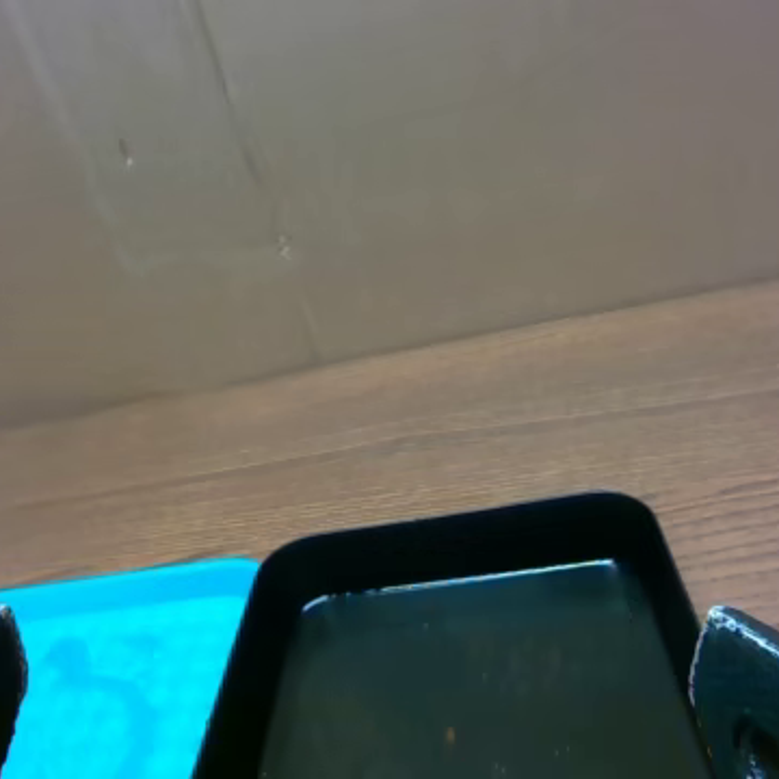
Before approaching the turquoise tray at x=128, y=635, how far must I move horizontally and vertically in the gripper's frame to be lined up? 127 millimetres left, then 216 millimetres down
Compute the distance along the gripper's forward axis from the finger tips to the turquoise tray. approximately 224 millimetres
